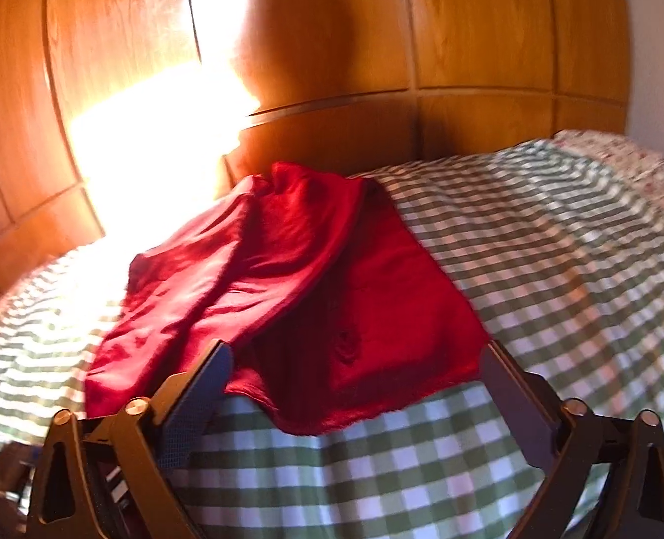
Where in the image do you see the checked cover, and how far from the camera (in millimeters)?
(581, 275), 256 millimeters

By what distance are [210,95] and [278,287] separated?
0.438 m

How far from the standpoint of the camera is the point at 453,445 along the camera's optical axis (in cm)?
17.0

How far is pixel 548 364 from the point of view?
0.193 metres

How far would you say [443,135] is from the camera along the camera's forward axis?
57.1 centimetres

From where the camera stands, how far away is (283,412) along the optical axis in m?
0.190

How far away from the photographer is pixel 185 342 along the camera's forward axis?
0.737 ft

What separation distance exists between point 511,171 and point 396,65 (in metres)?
0.290

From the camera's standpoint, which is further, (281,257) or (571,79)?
(571,79)

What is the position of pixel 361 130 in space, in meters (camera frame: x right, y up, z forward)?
(0.054, 0.269, 0.555)

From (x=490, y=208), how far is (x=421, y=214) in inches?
4.13

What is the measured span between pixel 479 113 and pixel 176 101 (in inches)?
24.45

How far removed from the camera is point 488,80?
0.494 m

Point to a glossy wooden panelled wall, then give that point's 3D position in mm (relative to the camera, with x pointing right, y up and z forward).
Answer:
[456, 26], at (230, 471, 422)

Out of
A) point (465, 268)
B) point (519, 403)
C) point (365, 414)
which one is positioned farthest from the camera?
point (465, 268)

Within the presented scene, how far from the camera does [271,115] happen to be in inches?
20.45

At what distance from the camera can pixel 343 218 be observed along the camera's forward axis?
358mm

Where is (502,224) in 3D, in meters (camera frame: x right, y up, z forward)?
(0.220, 0.058, 0.355)

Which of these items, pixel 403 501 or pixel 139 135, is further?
pixel 139 135
